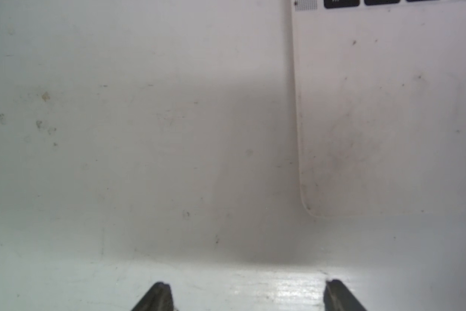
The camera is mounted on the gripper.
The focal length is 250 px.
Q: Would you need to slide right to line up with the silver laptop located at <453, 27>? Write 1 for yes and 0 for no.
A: 1
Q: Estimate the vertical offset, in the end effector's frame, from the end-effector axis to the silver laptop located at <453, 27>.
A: Up by 8.3 cm.
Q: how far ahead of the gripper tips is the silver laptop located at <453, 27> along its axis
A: Approximately 6.7 cm.
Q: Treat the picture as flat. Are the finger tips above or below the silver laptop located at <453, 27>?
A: Below.
